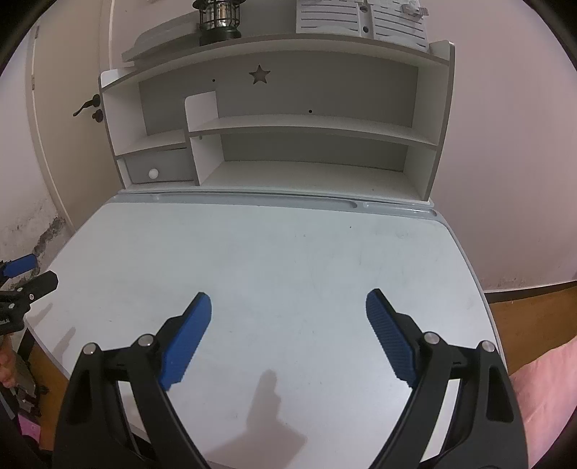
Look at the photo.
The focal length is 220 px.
1. How much distance separates the camera from the spot at (322, 167)?
51.1 centimetres.
2. Tell me the distance from the camera to the spot at (357, 214).
35.6 centimetres.
3. How far does the spot at (366, 361) lie from the point of view of this shot?
17.6 centimetres.
4. Estimate depth: the spot at (399, 255).
28.2 centimetres.
